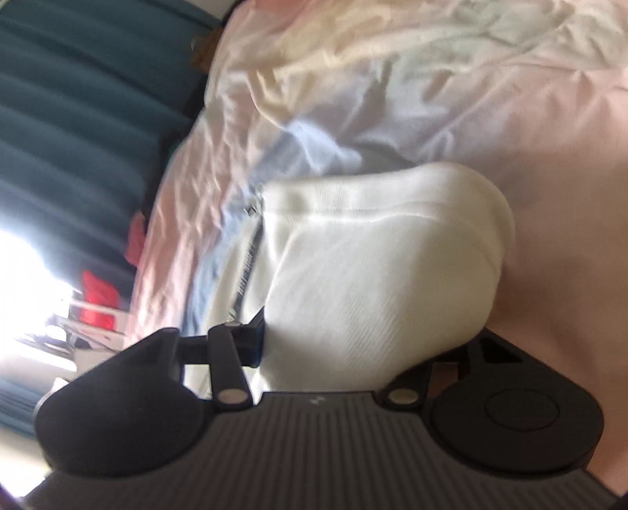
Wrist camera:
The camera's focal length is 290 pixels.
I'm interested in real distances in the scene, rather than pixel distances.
The distance separating the spot at (93, 226) and the spot at (95, 152) is roughly 40.5cm.
Looking through the camera, the spot at (115, 183) is about 128.6cm away.
The estimated distance from the spot at (153, 248) to the spot at (438, 42) is 56.5cm.
The camera sees the spot at (153, 248) at a depth of 51.0cm.
The distance from the camera to the spot at (93, 226) is 124.2cm.
